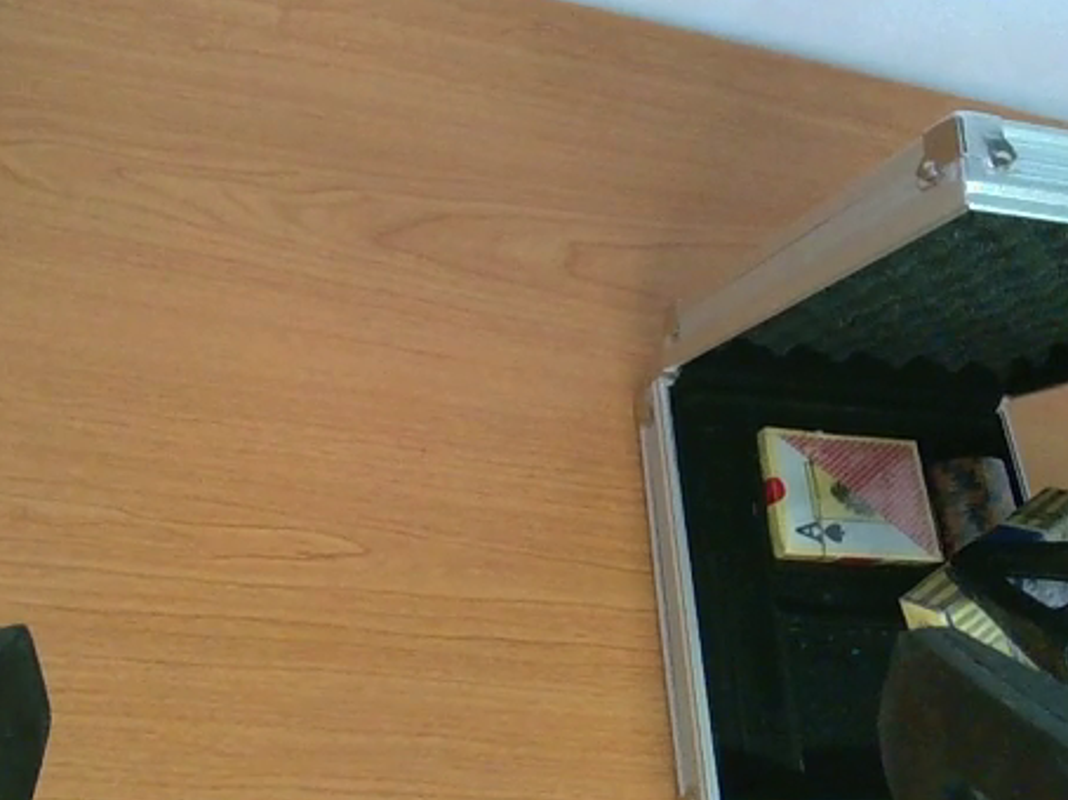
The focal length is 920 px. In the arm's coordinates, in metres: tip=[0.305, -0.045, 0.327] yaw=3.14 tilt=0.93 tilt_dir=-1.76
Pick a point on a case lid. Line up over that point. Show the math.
Case lid: pixel (1026, 257)
Spot straight below the gripper: (272, 785)
Gap right in the image: about 0.223 m
Gap up in the image: about 0.155 m
Image right, in the arm's axes = (cos(yaw), sin(yaw)) = (cos(3.14), sin(3.14)) = (-1.000, 0.002)
Image up, in the arm's axes = (-sin(yaw), cos(yaw)) = (-0.002, -1.000)
Move = gap right * image right + gap up * image up = 0.223 * (-1.000, 0.002) + 0.155 * (-0.002, -1.000) = (-0.223, -0.155) m
Goal = tip + move = (0.305, -0.045) + (-0.223, -0.155) = (0.082, -0.200) m
Length of the move = sqrt((-0.223)^2 + (-0.155)^2) = 0.272 m
Lined up to begin with (within 0.02 m)? 0.272 >= 0.02, so no
